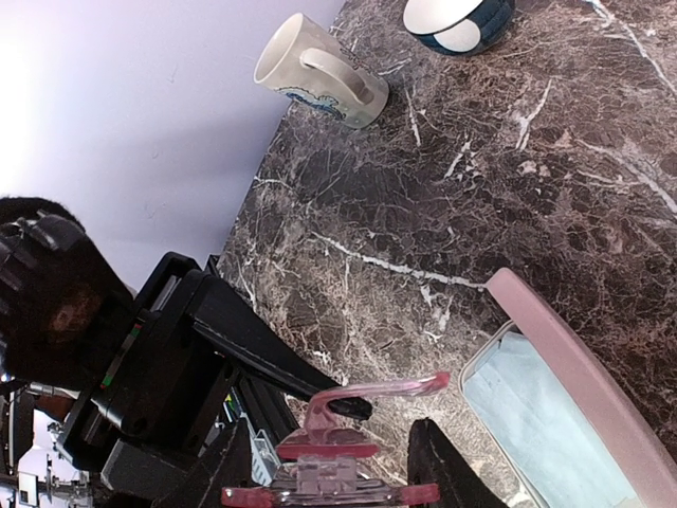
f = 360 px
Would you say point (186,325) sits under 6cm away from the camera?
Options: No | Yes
No

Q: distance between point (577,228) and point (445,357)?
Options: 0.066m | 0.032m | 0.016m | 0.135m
0.135m

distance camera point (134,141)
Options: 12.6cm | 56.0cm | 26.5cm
56.0cm

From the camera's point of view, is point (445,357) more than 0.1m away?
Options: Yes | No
Yes

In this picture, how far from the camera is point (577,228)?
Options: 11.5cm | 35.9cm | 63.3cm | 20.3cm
20.3cm

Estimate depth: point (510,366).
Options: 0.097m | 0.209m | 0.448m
0.209m

